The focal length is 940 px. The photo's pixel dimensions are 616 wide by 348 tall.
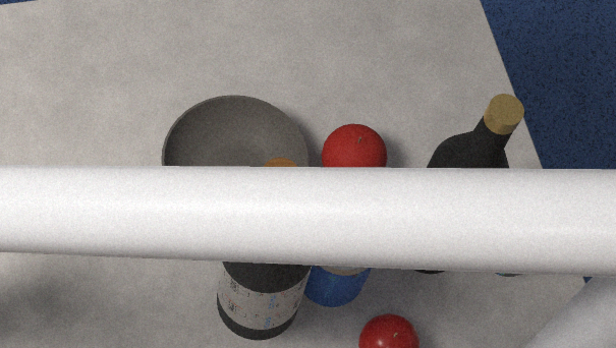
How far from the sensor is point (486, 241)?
453 mm

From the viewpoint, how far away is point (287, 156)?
106.2cm

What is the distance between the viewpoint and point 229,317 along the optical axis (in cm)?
95.3

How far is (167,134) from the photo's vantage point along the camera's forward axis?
103.1 cm

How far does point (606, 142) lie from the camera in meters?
1.921

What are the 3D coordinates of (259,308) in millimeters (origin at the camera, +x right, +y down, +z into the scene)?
(-46, 127, 886)

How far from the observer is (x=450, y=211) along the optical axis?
0.456 m

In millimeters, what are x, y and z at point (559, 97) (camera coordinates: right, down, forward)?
(523, -160, 1957)

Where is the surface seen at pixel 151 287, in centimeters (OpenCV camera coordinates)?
(-16.7, 12.1, 99.6)

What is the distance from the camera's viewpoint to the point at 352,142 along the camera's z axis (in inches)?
40.18

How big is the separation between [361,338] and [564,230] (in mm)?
540

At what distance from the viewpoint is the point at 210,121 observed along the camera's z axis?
1.069m

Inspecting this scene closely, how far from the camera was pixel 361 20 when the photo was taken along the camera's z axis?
3.853 feet

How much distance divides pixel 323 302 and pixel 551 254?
564 mm
